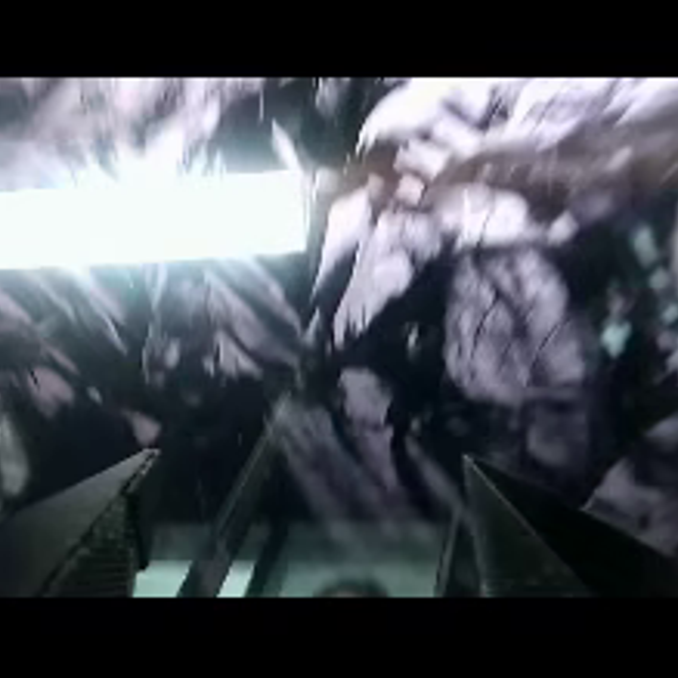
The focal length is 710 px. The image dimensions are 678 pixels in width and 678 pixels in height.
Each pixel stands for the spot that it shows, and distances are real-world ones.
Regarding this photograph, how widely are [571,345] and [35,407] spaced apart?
11.41 inches

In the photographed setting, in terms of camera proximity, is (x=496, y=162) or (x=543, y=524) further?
(x=496, y=162)

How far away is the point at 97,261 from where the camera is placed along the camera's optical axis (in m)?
0.356

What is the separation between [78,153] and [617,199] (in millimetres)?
244

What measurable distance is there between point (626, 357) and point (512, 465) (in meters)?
0.078

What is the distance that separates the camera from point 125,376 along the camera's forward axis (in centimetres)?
38.0

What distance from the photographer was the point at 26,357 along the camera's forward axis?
0.384 metres

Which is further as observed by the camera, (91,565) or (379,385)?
(379,385)

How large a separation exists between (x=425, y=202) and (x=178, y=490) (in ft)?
0.707

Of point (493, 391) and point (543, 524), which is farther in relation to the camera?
point (493, 391)

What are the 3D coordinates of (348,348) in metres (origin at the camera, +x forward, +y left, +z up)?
(0.356, -0.005, -0.005)

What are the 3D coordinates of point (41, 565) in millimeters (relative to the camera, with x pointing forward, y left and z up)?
(102, 44, -34)

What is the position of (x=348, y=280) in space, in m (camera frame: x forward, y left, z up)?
(0.343, -0.004, 0.028)

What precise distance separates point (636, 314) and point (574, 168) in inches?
2.84

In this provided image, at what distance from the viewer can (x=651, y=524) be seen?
369 millimetres

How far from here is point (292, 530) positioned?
0.405 metres

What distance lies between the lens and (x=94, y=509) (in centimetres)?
12.3

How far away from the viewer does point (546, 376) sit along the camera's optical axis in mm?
347

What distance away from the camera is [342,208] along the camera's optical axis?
330mm

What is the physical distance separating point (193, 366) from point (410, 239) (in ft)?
0.431

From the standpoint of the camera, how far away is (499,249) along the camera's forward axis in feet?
1.075
